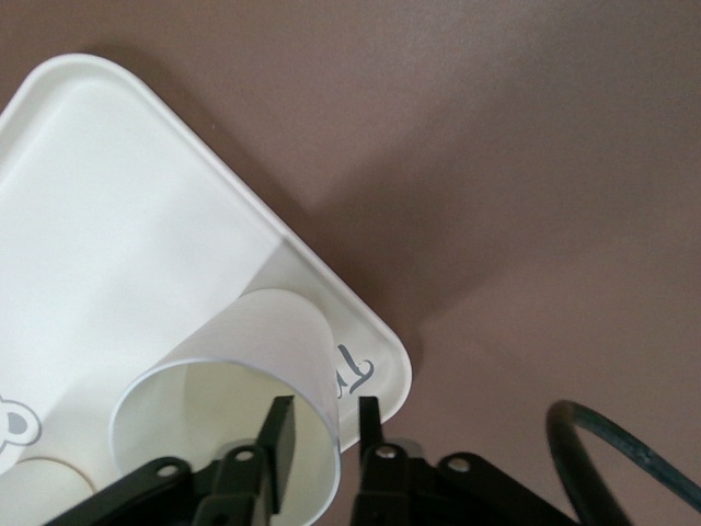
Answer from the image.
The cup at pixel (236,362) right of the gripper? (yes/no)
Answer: no
